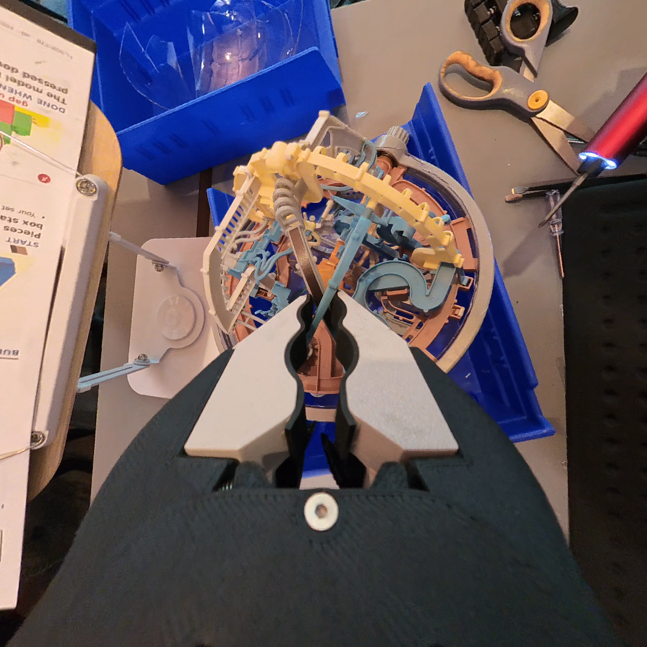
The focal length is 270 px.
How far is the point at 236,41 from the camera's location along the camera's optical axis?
328 mm

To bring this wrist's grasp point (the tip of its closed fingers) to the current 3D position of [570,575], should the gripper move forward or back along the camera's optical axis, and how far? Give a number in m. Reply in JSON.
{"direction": "back", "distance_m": 0.107}

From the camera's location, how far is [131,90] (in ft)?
1.235

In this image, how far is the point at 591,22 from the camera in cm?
27.7

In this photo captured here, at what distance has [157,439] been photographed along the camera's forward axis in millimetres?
65

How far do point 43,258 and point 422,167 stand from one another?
277 mm

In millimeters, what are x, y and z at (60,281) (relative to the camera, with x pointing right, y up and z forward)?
(-190, 30, 196)

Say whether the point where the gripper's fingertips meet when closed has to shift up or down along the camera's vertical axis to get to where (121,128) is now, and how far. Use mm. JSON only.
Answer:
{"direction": "up", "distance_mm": 237}

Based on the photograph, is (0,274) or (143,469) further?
(0,274)

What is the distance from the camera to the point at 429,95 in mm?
215

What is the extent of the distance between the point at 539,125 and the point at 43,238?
456 millimetres

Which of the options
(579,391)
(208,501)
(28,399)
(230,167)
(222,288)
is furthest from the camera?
(230,167)

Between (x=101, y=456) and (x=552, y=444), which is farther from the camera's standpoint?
(x=101, y=456)

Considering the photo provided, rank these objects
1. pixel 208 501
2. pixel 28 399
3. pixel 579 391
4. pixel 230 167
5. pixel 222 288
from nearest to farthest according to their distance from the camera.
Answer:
pixel 208 501 < pixel 222 288 < pixel 28 399 < pixel 579 391 < pixel 230 167

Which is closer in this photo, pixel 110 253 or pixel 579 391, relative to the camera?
pixel 579 391

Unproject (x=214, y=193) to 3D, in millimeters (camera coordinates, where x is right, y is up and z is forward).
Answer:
(-105, 125, 261)

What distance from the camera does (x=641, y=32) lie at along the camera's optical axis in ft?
0.873

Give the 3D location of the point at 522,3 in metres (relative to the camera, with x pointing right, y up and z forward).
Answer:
(0.200, 0.322, 0.273)

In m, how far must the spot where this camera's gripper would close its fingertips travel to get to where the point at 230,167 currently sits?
0.325

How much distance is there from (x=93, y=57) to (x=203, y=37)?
18.8 centimetres

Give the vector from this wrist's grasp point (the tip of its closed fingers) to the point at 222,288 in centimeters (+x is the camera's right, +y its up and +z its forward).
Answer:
(-6.2, 0.6, 1.5)

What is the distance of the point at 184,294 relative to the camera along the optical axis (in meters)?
0.375

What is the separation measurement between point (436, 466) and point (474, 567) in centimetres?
1.9

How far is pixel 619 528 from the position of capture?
23.9 centimetres

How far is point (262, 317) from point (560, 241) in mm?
304

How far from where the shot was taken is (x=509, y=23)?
0.274 m

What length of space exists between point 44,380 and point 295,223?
218mm
